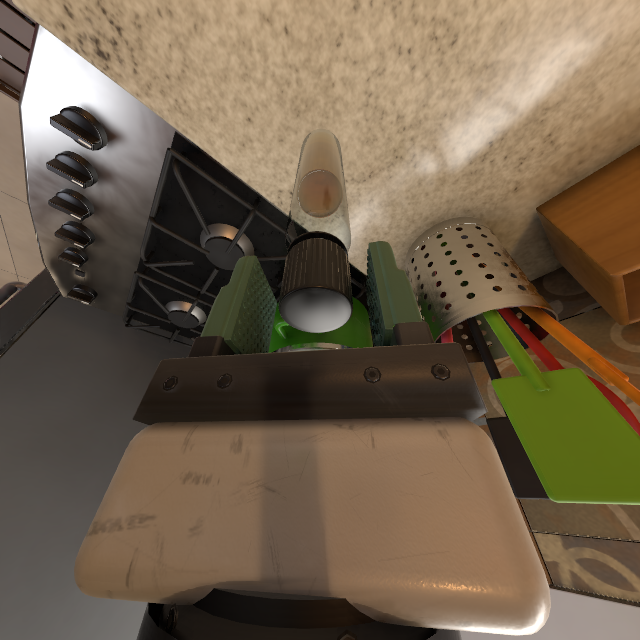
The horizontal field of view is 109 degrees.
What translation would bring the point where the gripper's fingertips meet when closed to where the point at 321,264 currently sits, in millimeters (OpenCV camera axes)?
(3, -1, -24)

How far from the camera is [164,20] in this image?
17.4 cm

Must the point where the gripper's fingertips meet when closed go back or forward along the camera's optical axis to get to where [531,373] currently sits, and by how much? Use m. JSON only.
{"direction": "forward", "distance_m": 0.033}

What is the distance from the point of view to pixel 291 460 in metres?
0.05

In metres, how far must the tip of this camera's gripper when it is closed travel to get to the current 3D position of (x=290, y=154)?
0.19

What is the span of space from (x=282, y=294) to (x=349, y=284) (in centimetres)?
3.3

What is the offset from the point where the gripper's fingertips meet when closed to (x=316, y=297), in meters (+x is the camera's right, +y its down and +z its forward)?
(0.001, 0.015, -0.028)

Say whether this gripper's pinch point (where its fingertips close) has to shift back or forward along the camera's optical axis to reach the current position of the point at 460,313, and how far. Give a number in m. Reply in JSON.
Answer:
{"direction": "forward", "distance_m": 0.097}

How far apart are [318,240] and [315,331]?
0.155 feet

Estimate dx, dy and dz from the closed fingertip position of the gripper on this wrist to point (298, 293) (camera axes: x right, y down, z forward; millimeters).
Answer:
(-7, 13, -30)

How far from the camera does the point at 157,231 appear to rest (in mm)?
381

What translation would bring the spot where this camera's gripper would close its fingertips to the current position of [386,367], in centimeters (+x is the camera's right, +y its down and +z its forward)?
(2.1, 3.8, -6.6)

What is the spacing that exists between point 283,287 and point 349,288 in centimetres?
3.1

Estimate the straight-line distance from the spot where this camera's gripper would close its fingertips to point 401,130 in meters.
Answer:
0.21

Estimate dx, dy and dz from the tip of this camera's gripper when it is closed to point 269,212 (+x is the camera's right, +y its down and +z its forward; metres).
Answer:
(-0.076, -0.142, 0.223)

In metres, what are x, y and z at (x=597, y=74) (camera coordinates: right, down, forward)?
(0.235, -0.208, 0.193)

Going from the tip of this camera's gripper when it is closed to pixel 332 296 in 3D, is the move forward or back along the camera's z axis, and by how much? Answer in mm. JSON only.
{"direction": "back", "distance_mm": 29}

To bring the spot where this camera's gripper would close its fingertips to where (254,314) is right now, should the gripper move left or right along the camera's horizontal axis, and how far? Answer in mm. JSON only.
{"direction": "left", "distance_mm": 30}

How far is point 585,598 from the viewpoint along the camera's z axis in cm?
22.9

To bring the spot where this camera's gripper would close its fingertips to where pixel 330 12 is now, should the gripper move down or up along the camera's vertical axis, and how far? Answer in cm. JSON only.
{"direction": "up", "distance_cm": 20.5}
